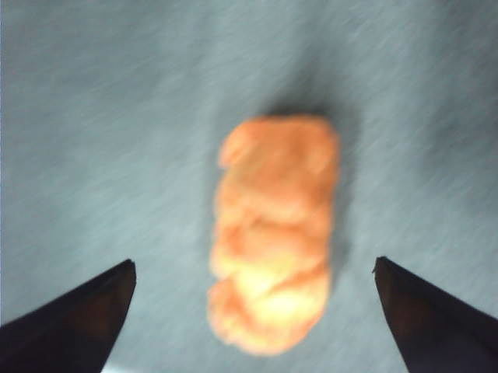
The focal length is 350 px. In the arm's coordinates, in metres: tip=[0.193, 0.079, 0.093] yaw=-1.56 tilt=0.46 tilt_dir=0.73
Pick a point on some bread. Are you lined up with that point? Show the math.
Bread: at (272, 234)
Going straight down, the gripper lands at: (284, 246)
Error right in the picture ≈ -0.005 m
Error up in the picture ≈ 0.005 m
Picture right, in the arm's axes = (cos(yaw), sin(yaw)) = (cos(-1.56), sin(-1.56)) = (0.011, -1.000)
Picture up, in the arm's axes = (-sin(yaw), cos(yaw)) = (1.000, 0.011)
Move = error right × picture right + error up × picture up = -0.005 × (0.011, -1.000) + 0.005 × (1.000, 0.011) = (0.005, 0.005) m
New position = tip + move = (0.193, 0.079) + (0.005, 0.005) = (0.198, 0.084) m
Distance to move = √(0.005² + 0.005²) = 0.007 m
Lined up (within 0.02 m)? 0.007 < 0.02, so yes
